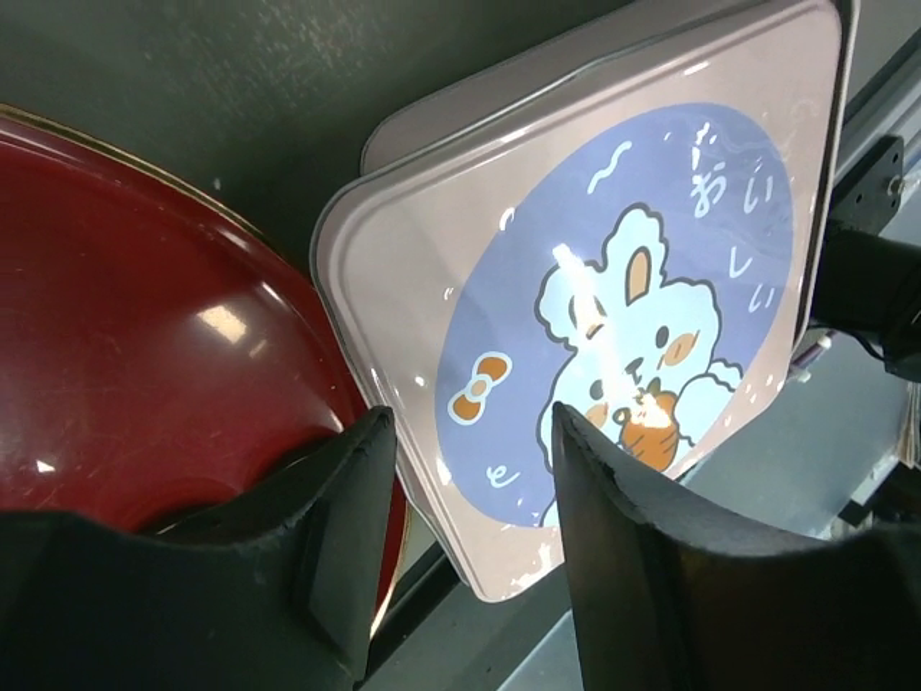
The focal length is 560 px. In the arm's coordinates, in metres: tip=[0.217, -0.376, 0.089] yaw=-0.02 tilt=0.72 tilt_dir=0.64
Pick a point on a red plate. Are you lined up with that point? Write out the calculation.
Red plate: at (170, 356)
Spot straight below the gripper: (438, 391)
Error right in the picture: about -0.062 m
Error up in the picture: about 0.007 m
Picture right, in the arm's axes = (cos(yaw), sin(yaw)) = (cos(-0.02), sin(-0.02)) = (1.000, -0.020)
Picture up, in the arm's axes = (-sin(yaw), cos(yaw)) = (0.020, 1.000)
Move = error right * picture right + error up * picture up = -0.062 * (1.000, -0.020) + 0.007 * (0.020, 1.000) = (-0.062, 0.008) m
Target = tip + move = (0.217, -0.376) + (-0.062, 0.008) = (0.155, -0.368) m
Distance to move = sqrt((-0.062)^2 + 0.008^2) = 0.063 m
Lined up (within 0.02 m)? 0.063 >= 0.02, so no
